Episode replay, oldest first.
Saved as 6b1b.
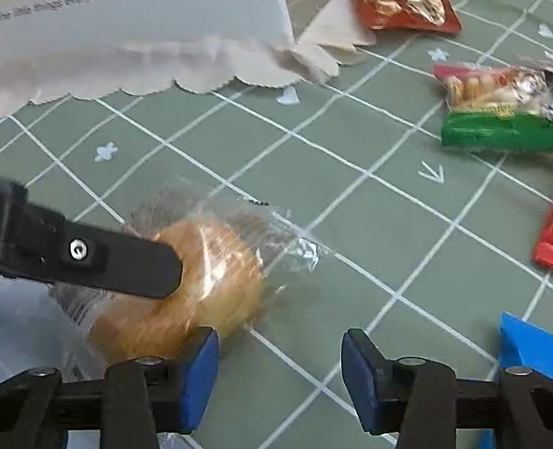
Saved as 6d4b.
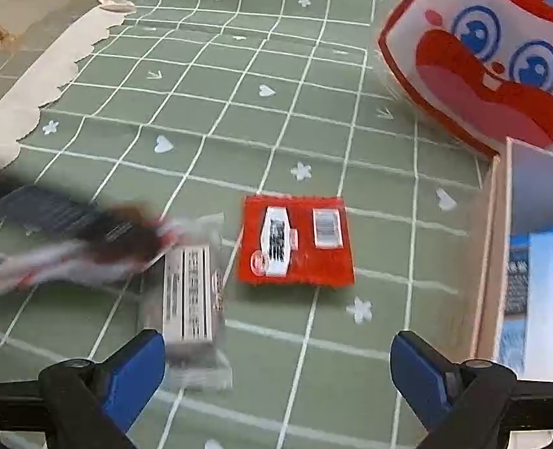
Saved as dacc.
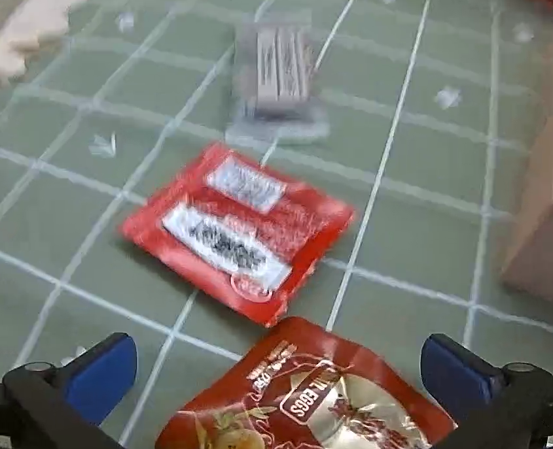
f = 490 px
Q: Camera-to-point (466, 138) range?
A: 22.6 cm
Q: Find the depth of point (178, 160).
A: 21.4 cm
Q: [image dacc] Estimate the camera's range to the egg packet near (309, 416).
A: 13.7 cm
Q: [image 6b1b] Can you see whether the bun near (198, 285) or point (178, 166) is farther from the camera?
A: Point (178, 166)
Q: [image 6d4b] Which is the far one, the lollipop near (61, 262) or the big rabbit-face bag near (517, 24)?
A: The big rabbit-face bag
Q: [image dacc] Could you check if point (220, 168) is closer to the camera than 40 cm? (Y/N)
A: Y
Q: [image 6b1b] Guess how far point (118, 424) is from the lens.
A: 7.0 cm
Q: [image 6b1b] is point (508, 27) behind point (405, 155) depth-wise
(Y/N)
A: Y
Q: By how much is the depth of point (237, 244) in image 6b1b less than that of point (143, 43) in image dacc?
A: 9.0 cm
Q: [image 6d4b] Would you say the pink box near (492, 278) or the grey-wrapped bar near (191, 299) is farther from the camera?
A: The grey-wrapped bar
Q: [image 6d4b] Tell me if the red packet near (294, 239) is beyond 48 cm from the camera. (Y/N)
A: N
